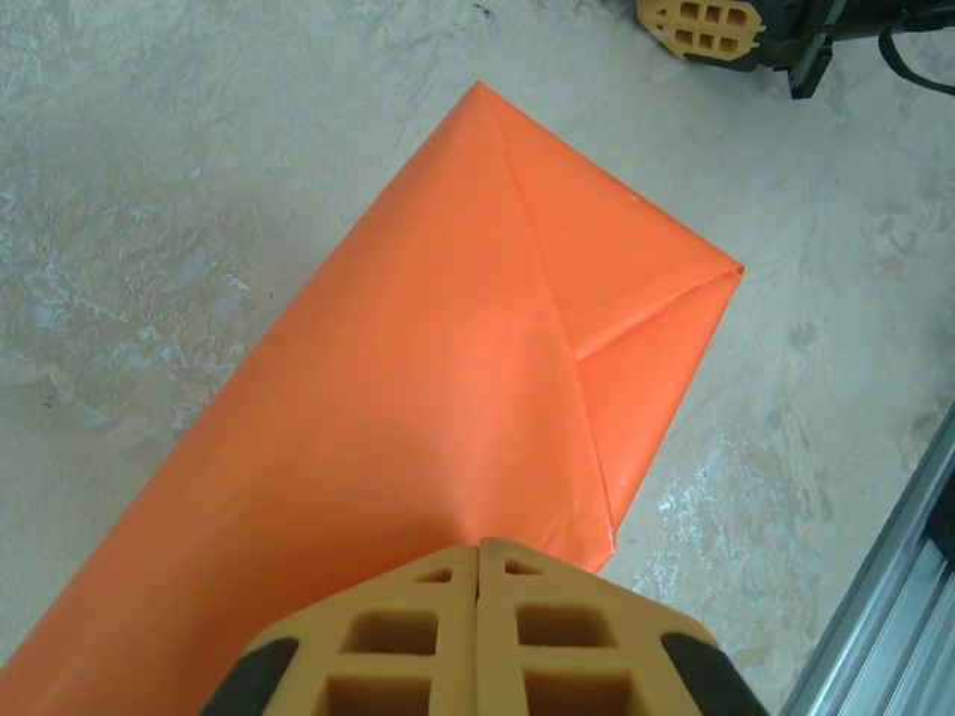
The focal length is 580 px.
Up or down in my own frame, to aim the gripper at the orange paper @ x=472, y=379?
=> up
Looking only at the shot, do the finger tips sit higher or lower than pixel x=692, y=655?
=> higher
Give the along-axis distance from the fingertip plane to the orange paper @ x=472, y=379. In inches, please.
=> 0.6 in
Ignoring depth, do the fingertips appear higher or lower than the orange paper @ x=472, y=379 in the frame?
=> lower
